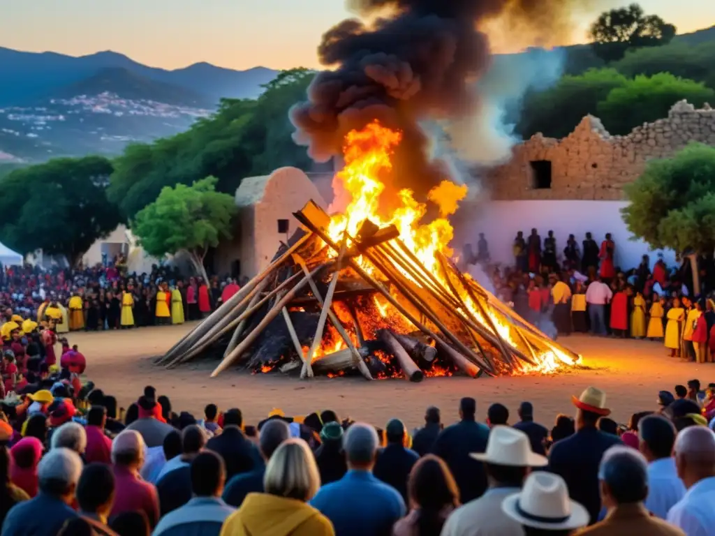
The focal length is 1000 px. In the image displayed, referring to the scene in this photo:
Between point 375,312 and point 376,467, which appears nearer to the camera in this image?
point 376,467

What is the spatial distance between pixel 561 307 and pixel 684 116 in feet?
26.7

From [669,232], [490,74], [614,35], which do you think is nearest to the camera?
[669,232]

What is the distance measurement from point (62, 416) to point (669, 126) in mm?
22711

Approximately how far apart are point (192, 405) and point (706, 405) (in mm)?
7176

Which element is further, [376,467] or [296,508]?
[376,467]

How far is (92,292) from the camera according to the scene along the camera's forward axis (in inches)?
1026

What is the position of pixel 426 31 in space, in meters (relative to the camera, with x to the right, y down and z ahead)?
(1.42, -4.89, 20.77)

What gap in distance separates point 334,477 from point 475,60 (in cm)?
1677

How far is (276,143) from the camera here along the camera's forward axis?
4166 cm

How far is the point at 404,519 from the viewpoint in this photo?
4672 millimetres

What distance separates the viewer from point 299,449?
447 cm

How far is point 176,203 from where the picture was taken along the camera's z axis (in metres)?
31.2

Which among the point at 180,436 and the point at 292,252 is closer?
the point at 180,436

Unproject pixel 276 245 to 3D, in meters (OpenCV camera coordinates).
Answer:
(-2.69, -0.75, 33.22)

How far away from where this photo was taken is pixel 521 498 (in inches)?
159

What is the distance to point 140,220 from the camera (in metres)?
34.0

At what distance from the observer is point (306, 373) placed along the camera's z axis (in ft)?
53.9

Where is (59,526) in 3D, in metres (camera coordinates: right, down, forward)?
(-1.42, 1.23, 4.78)

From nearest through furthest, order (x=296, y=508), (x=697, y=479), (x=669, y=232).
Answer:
(x=296, y=508), (x=697, y=479), (x=669, y=232)

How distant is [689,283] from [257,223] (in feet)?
48.3

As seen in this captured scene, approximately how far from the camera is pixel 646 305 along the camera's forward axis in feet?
71.6

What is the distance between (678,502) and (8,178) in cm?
4543
